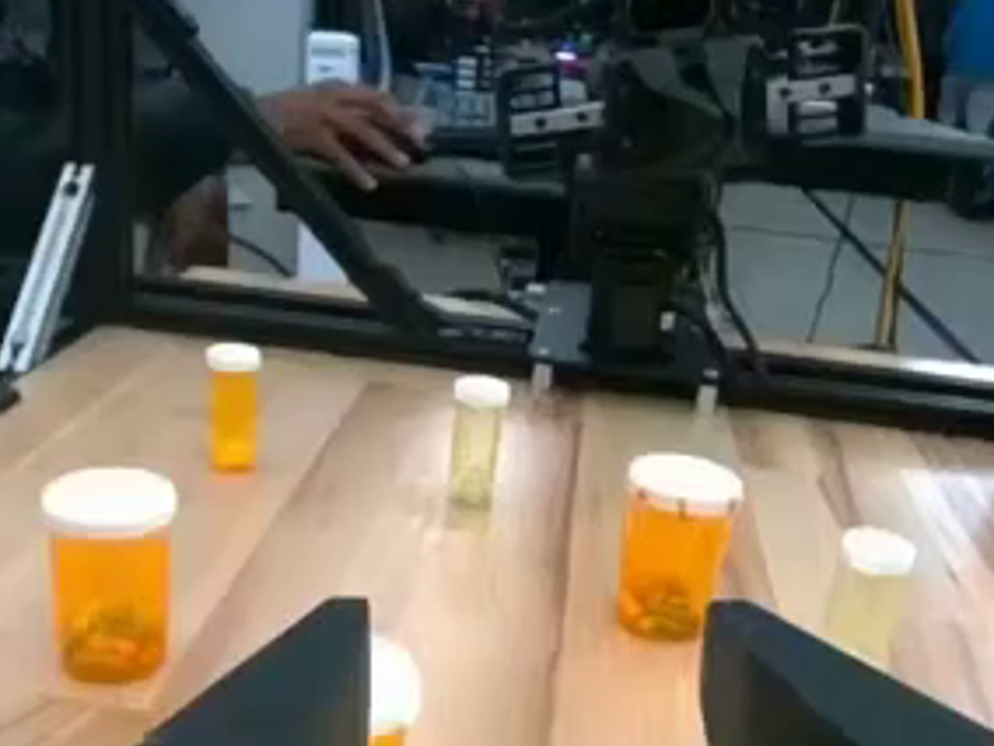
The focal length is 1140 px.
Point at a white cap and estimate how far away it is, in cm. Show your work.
Location: (106, 499)
Edge pixels: (43, 504), (176, 504)
Span in the image = 176 - 43 = 133 px
Real span ≈ 4.3 cm
Distance from the camera = focal length × real span / span in the image = 1140 × 4.3 / 133 = 36.9 cm
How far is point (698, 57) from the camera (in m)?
0.542
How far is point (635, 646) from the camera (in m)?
0.457
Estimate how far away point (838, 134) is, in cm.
56.5
